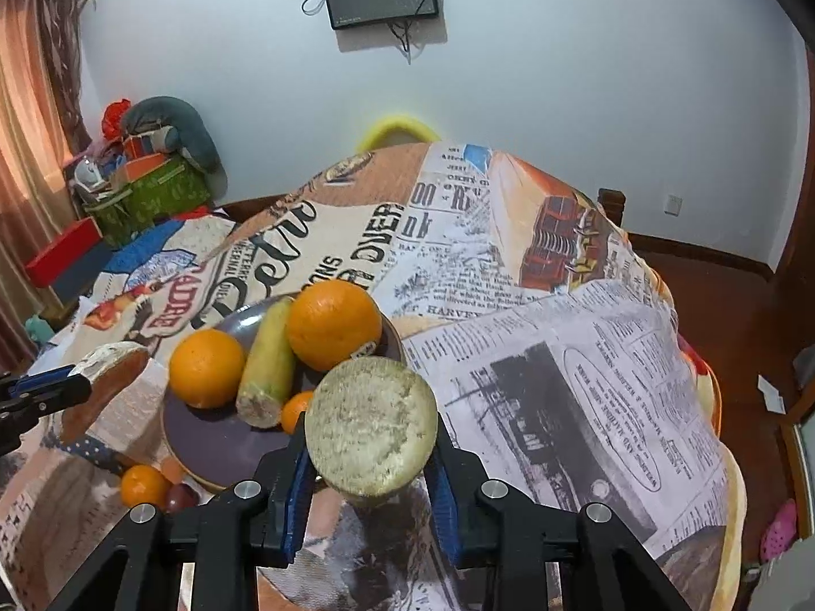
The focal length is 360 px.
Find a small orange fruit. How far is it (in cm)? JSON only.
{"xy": [295, 401], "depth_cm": 21.4}
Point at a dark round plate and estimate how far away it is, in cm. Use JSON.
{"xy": [216, 447], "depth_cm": 23.0}
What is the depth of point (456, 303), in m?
0.311
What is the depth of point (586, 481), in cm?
18.2
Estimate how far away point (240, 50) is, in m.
1.076
